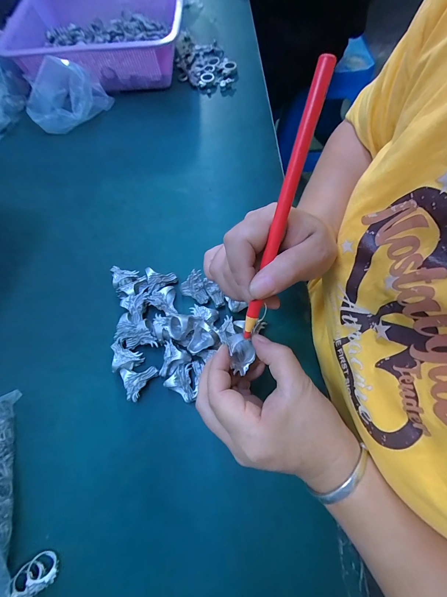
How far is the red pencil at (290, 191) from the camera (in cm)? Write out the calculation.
Edge pixels: (328, 54), (247, 338)
True span parallel to the image plane ~ 18.7 cm
Apparent span = sqrt((328 - 247)**2 + (338 - 54)**2) = 295 px
Focal length ~ 260 px
Distance from the camera = focal length * true span / apparent span = 260 * 18.7 / 295 = 16.5 cm
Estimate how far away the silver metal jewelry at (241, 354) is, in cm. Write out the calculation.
Edge pixels: (236, 333), (243, 375)
True span parallel to the image plane ~ 3.4 cm
Apparent span = sqrt((243 - 236)**2 + (375 - 333)**2) = 43 px
Distance from the camera = focal length * true span / apparent span = 260 * 3.4 / 43 = 20.6 cm
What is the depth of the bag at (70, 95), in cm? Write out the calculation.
Edge pixels: (44, 58), (98, 114)
True span parallel to the image plane ~ 12.6 cm
Apparent span = sqrt((98 - 44)**2 + (114 - 58)**2) = 78 px
Distance from the camera = focal length * true span / apparent span = 260 * 12.6 / 78 = 42.0 cm
